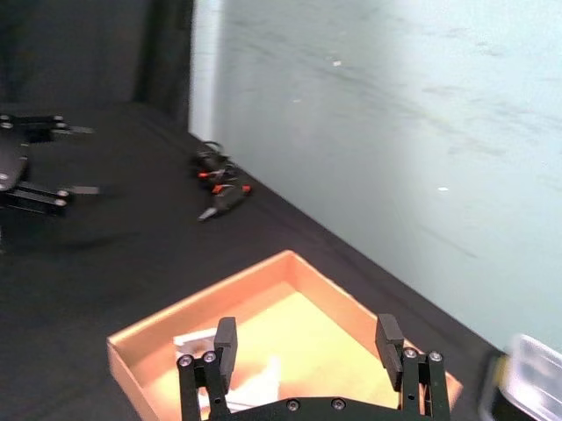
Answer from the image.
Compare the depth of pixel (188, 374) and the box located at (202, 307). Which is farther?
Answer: The box located at (202, 307) is further.
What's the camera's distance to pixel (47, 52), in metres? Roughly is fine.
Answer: It's about 0.68 m away.
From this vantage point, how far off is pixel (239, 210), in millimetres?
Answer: It's 504 mm away.
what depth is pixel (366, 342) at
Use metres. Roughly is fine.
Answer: 0.34 m or so.
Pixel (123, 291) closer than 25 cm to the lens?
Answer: Nope
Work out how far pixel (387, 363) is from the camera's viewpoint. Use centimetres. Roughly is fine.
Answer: Pixel (387, 363) sits about 14 cm away.
